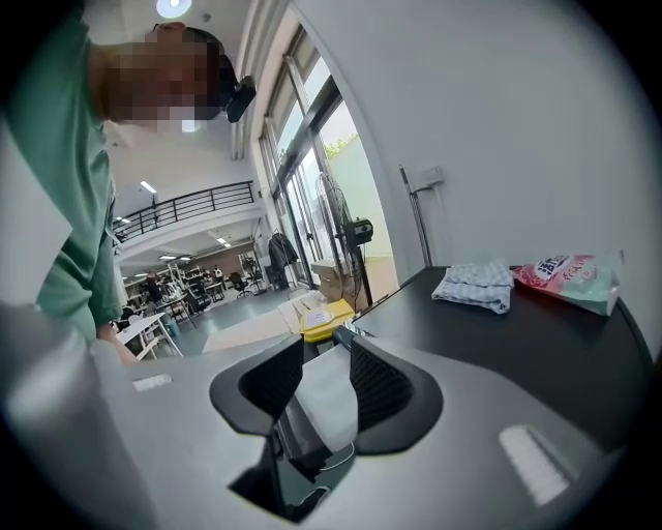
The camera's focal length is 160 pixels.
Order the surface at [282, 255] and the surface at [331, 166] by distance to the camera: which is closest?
The surface at [331, 166].
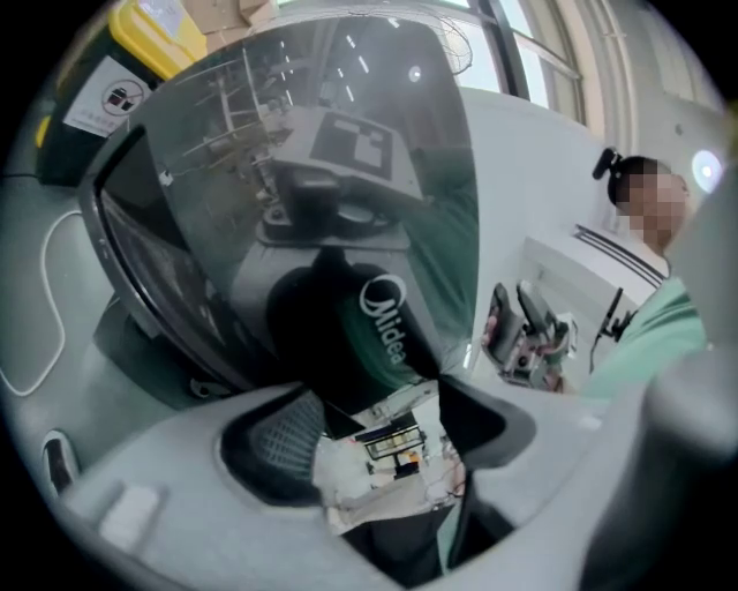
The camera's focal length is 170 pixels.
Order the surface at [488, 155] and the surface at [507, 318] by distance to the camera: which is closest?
The surface at [507, 318].
